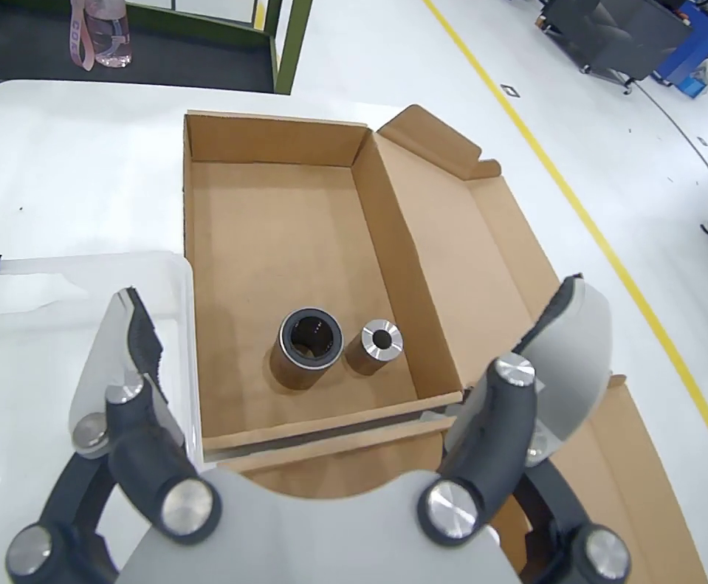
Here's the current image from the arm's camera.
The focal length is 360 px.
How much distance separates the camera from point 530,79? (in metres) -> ~2.322 m.
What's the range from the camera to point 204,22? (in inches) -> ~29.9 in.
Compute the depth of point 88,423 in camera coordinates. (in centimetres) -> ~8.0 cm.
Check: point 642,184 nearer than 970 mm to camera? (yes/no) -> No.
